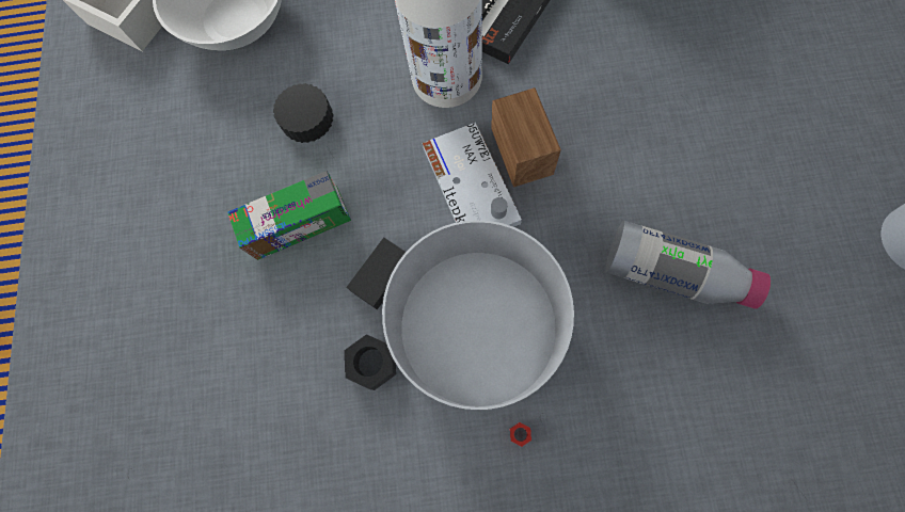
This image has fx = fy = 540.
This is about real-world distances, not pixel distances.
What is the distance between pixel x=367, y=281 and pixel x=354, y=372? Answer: About 8 cm.
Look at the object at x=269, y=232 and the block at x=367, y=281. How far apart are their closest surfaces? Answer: About 4 cm.
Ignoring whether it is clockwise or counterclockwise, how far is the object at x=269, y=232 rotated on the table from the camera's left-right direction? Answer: About 24°.
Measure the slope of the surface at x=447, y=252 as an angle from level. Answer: About 88°.
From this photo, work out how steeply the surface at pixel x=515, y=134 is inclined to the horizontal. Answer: About 0°.
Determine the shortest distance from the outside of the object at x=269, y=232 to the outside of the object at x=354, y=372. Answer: About 11 cm.
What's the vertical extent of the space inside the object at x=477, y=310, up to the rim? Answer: About 8 cm.
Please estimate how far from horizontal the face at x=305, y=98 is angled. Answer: About 0°.
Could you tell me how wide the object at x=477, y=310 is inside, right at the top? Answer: About 13 cm.
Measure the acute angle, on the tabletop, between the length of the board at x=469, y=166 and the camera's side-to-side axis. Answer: About 68°.
